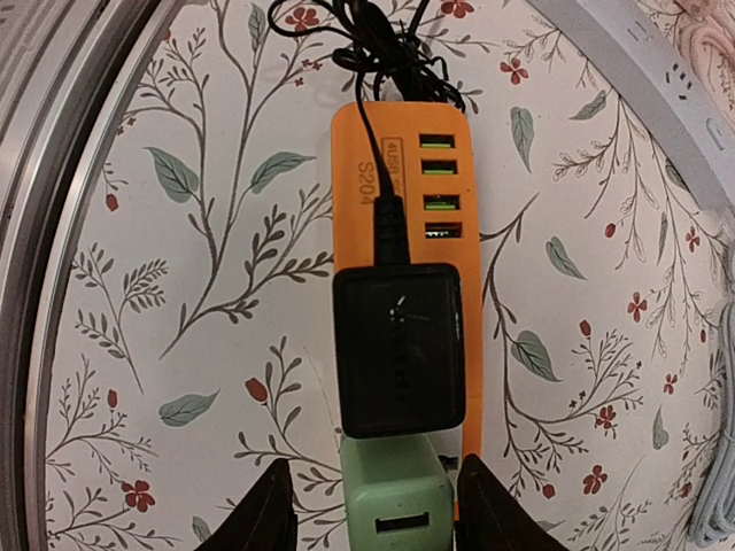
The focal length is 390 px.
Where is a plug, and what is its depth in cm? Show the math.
Location: (399, 338)
Edge pixels: (395, 266), (404, 434)
Apparent span = √((404 − 395)² + (434 − 266)²) = 168 px
True span ≈ 3.4 cm
Depth = focal length × true span / apparent span = 390 × 3.4 / 168 = 7.9 cm
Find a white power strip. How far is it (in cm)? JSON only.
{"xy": [613, 33], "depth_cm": 14.2}
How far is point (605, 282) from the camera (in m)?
0.165
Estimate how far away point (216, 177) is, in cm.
15.1
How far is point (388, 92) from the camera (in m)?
0.157
